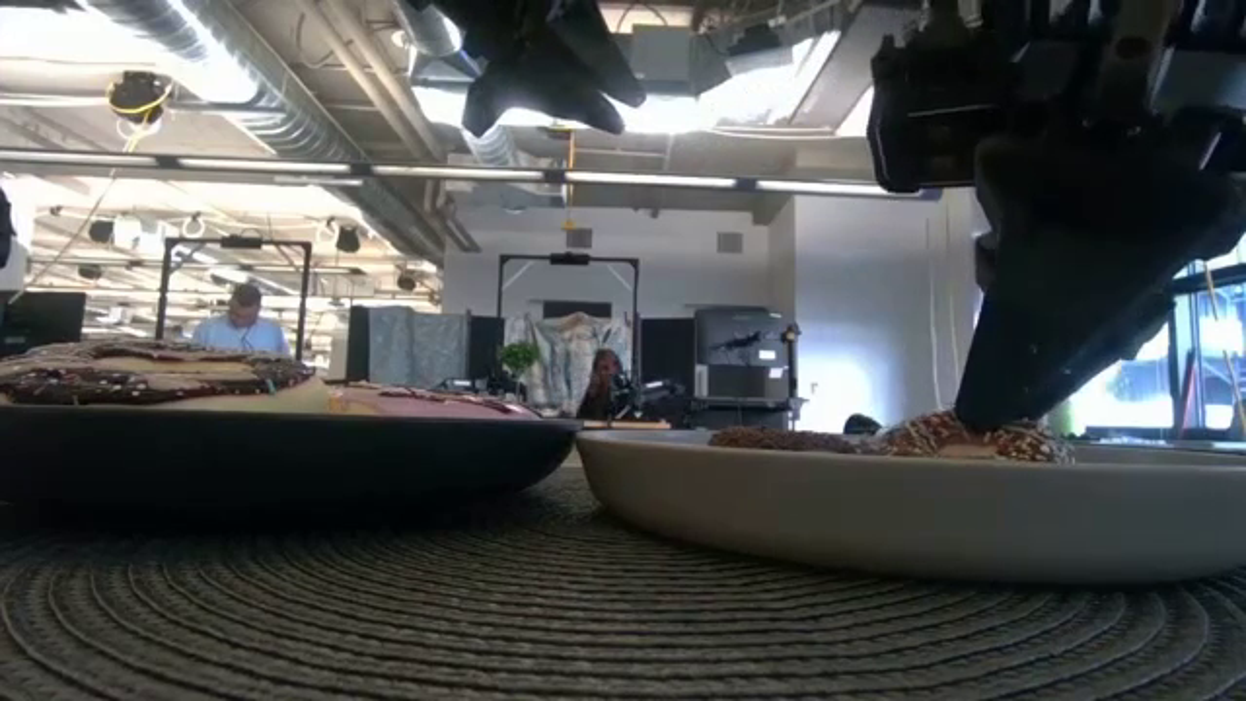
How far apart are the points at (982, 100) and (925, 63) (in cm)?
2.2
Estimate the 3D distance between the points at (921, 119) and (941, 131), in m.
0.009
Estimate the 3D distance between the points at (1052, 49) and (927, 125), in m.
0.057
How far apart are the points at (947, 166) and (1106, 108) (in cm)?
8.2
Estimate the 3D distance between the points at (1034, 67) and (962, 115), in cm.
2.4
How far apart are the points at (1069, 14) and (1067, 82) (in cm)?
4.2
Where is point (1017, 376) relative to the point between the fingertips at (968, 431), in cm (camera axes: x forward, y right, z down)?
-1.8, 0.4, -1.7
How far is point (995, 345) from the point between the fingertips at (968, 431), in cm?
3.0
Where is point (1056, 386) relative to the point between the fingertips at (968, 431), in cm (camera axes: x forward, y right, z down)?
0.5, 3.1, -1.3
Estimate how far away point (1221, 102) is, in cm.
17.6
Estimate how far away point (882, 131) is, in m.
0.233
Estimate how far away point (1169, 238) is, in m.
0.160
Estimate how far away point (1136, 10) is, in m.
0.129
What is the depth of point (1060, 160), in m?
0.165
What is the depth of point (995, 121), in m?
0.214
